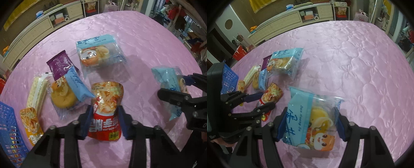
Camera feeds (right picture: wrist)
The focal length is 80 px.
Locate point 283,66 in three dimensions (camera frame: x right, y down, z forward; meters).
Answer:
(-0.058, -0.046, 0.158)

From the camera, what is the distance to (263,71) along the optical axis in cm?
17.9

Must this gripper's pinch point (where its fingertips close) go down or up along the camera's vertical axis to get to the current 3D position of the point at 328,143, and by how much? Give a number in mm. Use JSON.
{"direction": "down", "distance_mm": 32}

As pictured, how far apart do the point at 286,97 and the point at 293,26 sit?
149.6 cm

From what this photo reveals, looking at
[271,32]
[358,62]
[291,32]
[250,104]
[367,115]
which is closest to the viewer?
[367,115]

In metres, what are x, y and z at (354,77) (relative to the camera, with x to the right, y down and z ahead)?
(0.092, -0.022, 0.146)

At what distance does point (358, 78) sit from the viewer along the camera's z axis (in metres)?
0.14

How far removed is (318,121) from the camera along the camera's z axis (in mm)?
87

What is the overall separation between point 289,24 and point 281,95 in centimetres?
147.5

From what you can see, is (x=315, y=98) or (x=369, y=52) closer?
(x=315, y=98)

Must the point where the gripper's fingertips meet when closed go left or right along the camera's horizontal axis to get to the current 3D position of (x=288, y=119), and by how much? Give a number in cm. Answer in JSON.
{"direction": "left", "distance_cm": 2.9}

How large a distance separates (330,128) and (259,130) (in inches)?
3.21

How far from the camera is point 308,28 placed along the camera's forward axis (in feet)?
0.87

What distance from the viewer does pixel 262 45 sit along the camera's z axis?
1.041ft

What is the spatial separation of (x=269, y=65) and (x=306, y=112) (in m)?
0.15

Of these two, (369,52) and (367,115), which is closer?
(367,115)

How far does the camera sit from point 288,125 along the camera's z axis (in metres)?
0.09

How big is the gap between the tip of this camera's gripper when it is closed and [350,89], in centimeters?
8.3

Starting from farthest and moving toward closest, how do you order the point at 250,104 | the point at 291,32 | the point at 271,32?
the point at 271,32, the point at 291,32, the point at 250,104

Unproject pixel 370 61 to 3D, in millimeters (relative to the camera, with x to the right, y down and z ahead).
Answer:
(150, -66, 151)

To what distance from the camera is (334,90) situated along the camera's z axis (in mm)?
146

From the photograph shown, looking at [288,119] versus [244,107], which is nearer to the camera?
[288,119]

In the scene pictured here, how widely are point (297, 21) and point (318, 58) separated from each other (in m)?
1.40

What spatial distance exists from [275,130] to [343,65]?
0.17 m

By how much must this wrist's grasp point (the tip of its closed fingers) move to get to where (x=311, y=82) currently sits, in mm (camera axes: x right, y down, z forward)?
(1, -47, 35)

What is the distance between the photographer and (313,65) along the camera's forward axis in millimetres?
181

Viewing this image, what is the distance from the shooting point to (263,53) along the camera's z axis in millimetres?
272
